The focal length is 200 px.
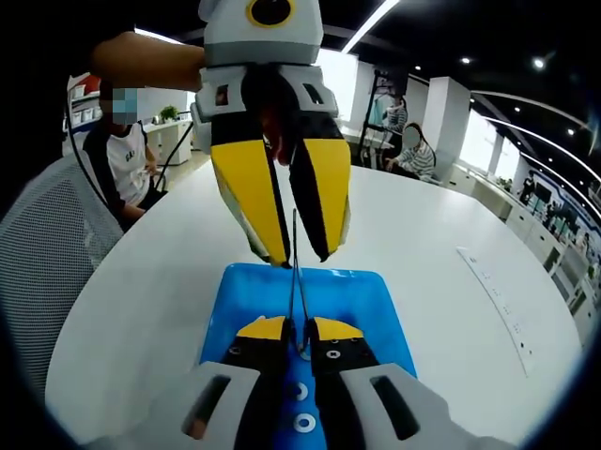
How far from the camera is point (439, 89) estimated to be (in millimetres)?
2546

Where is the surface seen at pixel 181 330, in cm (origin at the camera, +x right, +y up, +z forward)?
(-10.4, -8.8, 13.2)

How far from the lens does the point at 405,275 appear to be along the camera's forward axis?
0.23 m

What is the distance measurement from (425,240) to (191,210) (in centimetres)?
41.1

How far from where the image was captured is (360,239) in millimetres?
285

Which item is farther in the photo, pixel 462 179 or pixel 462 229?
pixel 462 179

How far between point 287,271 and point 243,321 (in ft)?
0.20

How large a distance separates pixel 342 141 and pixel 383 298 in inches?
4.48

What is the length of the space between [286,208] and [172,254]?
7.71 inches

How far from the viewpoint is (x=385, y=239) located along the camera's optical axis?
293 mm

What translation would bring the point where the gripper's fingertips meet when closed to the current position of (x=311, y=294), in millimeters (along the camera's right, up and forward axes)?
(4, 7, 32)

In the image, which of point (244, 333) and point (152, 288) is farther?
point (152, 288)

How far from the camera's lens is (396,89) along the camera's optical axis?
1.26 meters

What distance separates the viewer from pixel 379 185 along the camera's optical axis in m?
0.53

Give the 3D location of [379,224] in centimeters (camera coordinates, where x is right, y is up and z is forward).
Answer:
(13.7, 0.8, 33.1)

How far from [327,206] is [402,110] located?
6.952 ft

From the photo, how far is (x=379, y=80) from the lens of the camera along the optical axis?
1.36 metres

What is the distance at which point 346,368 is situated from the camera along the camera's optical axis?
0.195 ft

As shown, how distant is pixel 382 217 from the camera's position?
0.36 m

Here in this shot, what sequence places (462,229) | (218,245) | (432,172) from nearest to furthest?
(218,245)
(462,229)
(432,172)

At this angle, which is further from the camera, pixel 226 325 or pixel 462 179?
pixel 462 179

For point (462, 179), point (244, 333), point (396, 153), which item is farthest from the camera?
point (462, 179)

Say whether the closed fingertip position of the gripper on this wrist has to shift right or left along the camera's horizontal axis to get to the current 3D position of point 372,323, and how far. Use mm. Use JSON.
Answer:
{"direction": "right", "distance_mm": 52}

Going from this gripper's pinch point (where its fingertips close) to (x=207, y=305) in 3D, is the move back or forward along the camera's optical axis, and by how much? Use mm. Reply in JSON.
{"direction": "forward", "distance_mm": 35}

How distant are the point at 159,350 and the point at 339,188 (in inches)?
7.07

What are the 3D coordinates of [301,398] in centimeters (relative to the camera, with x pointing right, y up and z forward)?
(0.0, -11.9, 10.1)

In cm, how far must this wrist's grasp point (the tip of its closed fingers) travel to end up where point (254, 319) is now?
5.9
